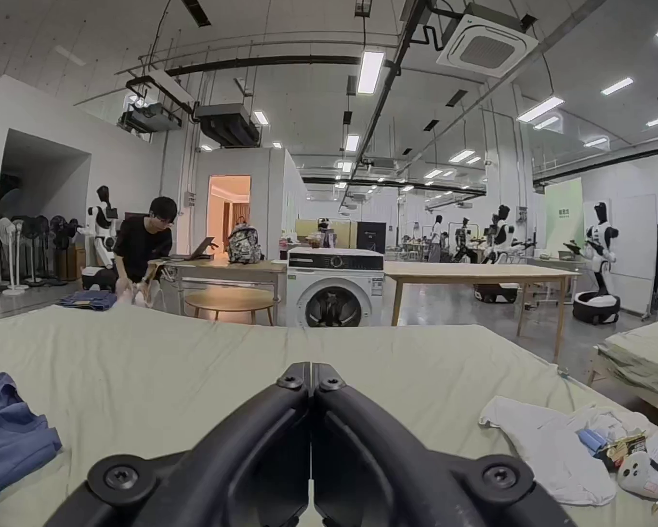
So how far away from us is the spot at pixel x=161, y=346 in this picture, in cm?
about 75.8 centimeters
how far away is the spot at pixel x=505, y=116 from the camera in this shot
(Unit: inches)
about 217.0 inches
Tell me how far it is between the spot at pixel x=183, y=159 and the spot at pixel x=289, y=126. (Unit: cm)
about 418.4 centimeters
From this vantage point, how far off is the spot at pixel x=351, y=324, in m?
about 1.726 meters
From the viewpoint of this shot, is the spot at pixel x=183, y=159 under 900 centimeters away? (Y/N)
Y
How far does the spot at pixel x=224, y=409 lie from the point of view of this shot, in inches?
about 20.5 inches
